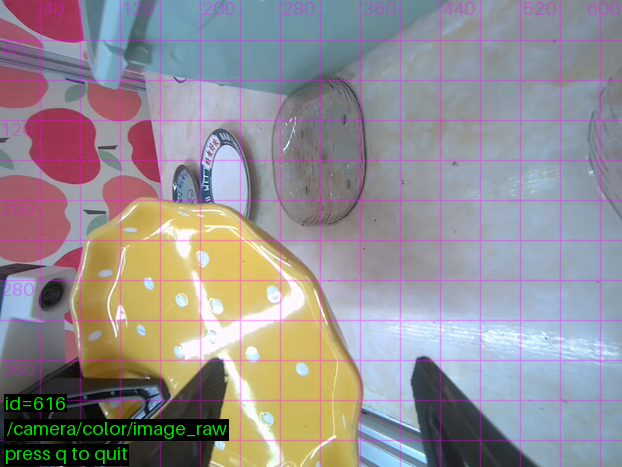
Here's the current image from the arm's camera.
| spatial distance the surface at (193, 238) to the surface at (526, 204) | 21.3 centimetres |
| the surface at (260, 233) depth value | 13.0 centimetres |
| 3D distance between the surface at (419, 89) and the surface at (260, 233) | 17.9 centimetres |
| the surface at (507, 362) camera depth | 19.4 centimetres |
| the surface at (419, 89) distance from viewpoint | 21.0 centimetres |
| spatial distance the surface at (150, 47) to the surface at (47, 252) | 71.1 centimetres |
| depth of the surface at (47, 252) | 63.8 centimetres |
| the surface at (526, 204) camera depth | 17.2 centimetres |
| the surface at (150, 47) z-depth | 17.3 centimetres |
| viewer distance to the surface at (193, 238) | 14.8 centimetres |
